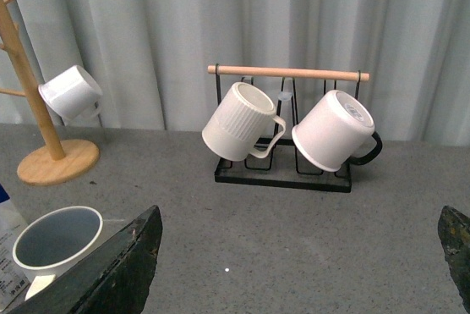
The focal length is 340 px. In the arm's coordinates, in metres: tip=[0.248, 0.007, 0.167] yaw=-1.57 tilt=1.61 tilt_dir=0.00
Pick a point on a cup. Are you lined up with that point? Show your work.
Cup: pixel (232, 132)
Spot straight below the gripper: below the picture
Error right in the picture ≈ -0.062 m
Error up in the picture ≈ 0.358 m
Picture right, in the arm's axes = (cos(yaw), sin(yaw)) = (cos(-1.57), sin(-1.57)) = (0.001, -1.000)
Picture up, in the arm's axes = (-sin(yaw), cos(yaw)) = (1.000, 0.001)
Move = error right * picture right + error up * picture up = -0.062 * (0.001, -1.000) + 0.358 * (1.000, 0.001) = (0.358, 0.062) m
Target = tip + move = (0.248, 0.007) + (0.358, 0.062) = (0.606, 0.069) m
Distance to move = sqrt(0.358^2 + 0.062^2) = 0.363 m
Lined up (within 0.02 m)? 0.363 >= 0.02, so no
